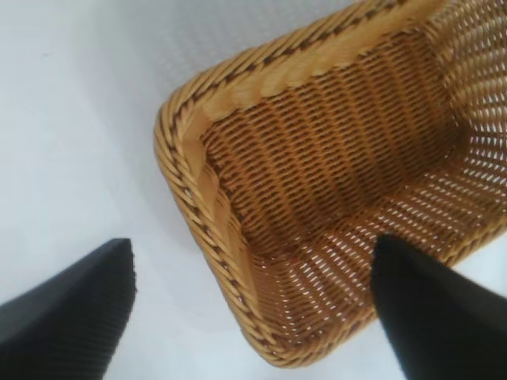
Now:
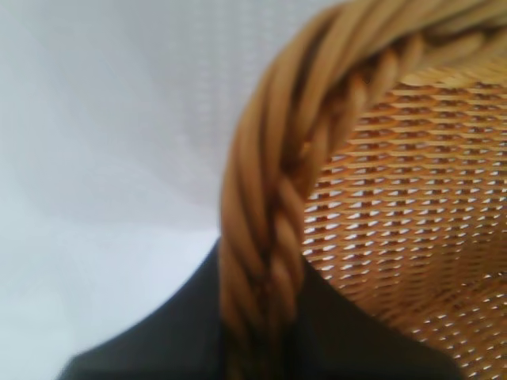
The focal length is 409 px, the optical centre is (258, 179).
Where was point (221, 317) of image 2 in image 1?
on the gripper
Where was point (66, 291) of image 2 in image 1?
[151, 211]
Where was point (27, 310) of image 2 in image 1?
[123, 223]
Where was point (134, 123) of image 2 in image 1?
hidden
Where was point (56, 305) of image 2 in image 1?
[143, 222]
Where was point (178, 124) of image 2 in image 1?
hidden
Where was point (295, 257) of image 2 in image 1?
on the gripper
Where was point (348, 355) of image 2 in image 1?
on the gripper
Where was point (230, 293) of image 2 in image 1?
on the gripper
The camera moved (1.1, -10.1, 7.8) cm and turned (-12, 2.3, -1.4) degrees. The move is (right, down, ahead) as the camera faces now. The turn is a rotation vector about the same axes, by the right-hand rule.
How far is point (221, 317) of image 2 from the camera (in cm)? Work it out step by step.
Match in image 1: it moves with the camera, so can't triangulate
Depth ≈ 7.6 cm
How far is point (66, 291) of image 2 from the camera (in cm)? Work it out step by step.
Match in image 1: (151, 211)
Lens distortion: small
Corrected for the turn = (151, 211) rotated by (12, -2.3, 1.4) degrees = (133, 122)
Disparity in y = 122 - 291 = -169 px
Pixels from centre = 122 - 179 = -57 px
Depth = (focal length · move down - pixels from centre · move ahead) / disparity = (409 · (-10.1) - (-57) · 7.8) / (-169) = (-4130.9 - (-444.6)) / (-169) = -3686.3 / (-169) = 21.8 cm
